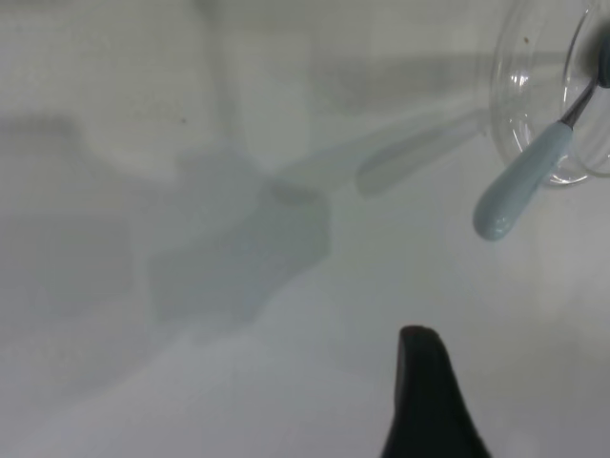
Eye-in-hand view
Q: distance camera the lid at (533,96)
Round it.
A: 24 centimeters
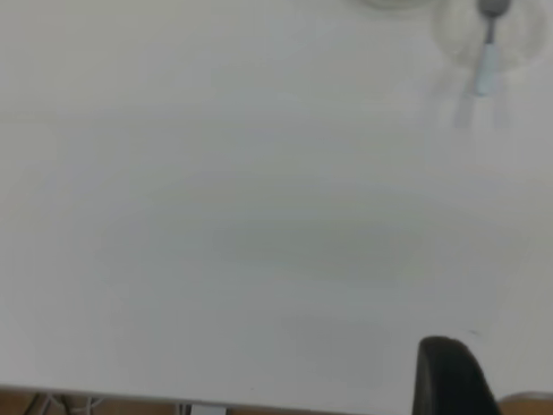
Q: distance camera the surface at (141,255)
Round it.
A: 50 centimeters
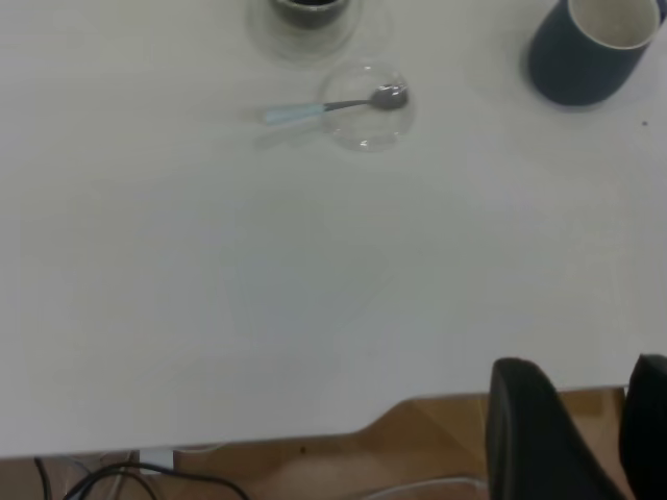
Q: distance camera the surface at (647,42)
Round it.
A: 52 centimeters
